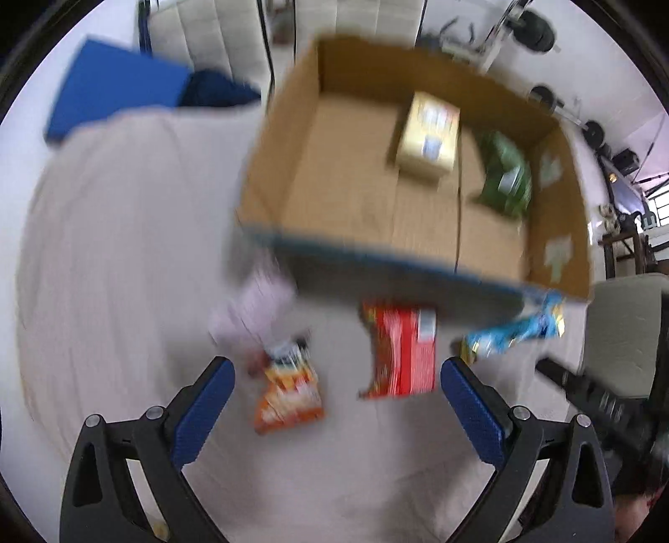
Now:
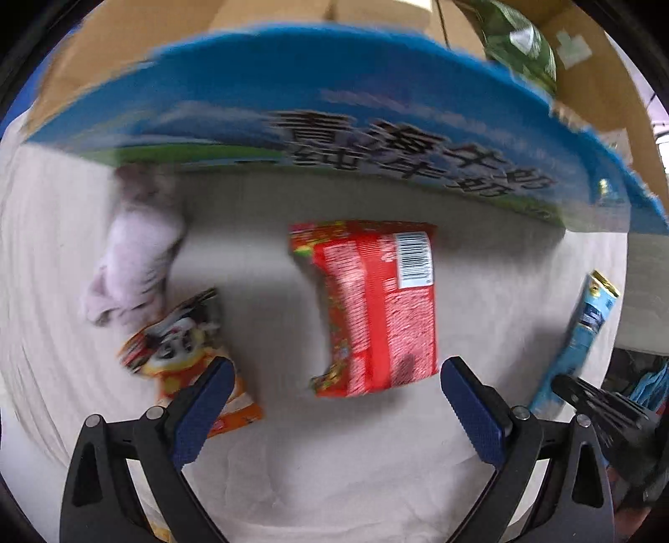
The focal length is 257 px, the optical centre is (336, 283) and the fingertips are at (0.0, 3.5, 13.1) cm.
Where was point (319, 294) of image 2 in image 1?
[372, 339]
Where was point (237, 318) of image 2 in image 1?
[321, 351]
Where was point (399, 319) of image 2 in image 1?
[416, 355]
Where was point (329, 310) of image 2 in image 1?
[377, 349]
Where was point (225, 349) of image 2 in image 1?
[313, 368]
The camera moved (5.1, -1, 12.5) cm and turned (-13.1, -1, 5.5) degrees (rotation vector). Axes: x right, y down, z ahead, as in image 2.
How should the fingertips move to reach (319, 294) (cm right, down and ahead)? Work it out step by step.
Same point in image 1: (372, 339)
Lens distortion: small
Without the rotation = (372, 339) rotated by (13.1, 1, -5.5) degrees = (378, 276)
Disparity in x = 378 - 319 = 59 px
Pixels from centre = 378 - 336 = 42 px
Depth = (focal length × move right - pixels from centre × move ahead) / disparity = (257 × 5.1 - 42 × 12.5) / 59 = (1310.7 - 525) / 59 = 785.7 / 59 = 13.3 cm
Right of the camera = (x - centre x) × depth / focal length = (319 - 336) × 13.3 / 257 = -0.9 cm
Down from the camera = (y - centre y) × depth / focal length = (294 - 283) × 13.3 / 257 = 0.6 cm
Offset = (right, down, depth) - fingertips = (-0.9, 0.6, 13.3) - (0.0, 3.5, 13.1) = (-0.9, -2.9, 0.2) cm
Would closing now pinch that exact spot? no
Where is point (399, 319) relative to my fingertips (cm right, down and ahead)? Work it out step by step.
Same point in image 1: (416, 355)
Lens distortion: too large to triangulate
Depth by eye ≈ 12.7 cm
Right of the camera = (x - centre x) × depth / focal length = (399 - 336) × 12.7 / 257 = 3.1 cm
Down from the camera = (y - centre y) × depth / focal length = (319 - 283) × 12.7 / 257 = 1.8 cm
Offset = (right, down, depth) - fingertips = (3.1, 1.8, 12.7) - (0.0, 3.5, 13.1) = (3.1, -1.7, -0.4) cm
Would closing now pinch that exact spot? maybe
